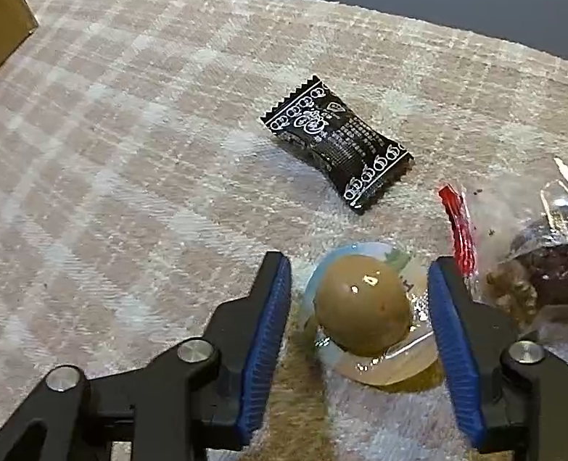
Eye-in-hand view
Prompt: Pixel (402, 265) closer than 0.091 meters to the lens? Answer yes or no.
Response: no

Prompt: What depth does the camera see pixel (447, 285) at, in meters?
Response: 0.099

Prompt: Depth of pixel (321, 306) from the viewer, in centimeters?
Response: 12.8

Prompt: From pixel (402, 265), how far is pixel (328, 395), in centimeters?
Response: 4.5

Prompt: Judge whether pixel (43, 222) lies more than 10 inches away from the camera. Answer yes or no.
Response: no

